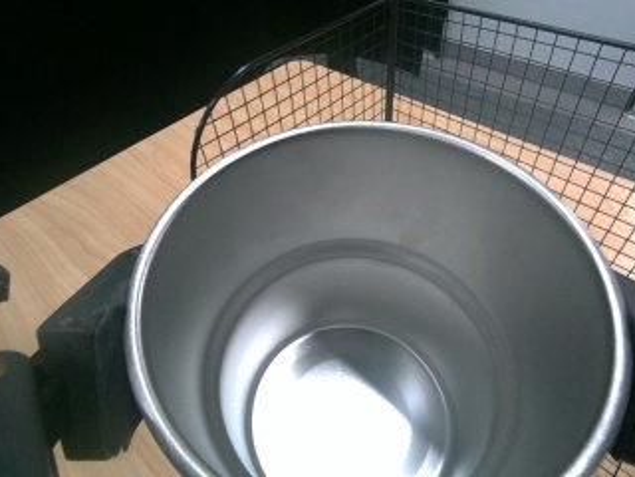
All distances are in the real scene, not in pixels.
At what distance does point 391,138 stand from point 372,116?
44.7 cm

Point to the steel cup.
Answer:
[376,307]

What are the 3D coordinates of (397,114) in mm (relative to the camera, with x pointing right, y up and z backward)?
(93, 144, -502)

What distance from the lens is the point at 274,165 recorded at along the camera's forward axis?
0.082 meters

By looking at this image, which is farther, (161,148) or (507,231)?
(161,148)

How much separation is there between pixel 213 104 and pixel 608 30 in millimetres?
1715

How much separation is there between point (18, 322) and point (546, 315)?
39.7cm

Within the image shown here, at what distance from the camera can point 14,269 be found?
0.387 meters

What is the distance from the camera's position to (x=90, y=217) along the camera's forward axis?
42.7cm

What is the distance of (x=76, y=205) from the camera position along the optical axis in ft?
1.448

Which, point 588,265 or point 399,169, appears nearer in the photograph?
point 588,265

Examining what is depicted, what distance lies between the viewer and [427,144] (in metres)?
0.081

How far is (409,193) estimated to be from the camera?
0.293 feet

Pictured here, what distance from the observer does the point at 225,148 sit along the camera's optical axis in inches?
19.33

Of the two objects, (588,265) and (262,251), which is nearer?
(588,265)

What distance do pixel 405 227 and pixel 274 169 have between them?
0.032m

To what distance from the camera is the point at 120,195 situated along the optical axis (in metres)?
0.447

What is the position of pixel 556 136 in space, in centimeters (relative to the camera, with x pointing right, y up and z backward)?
(72.5, 31.1, -131.8)
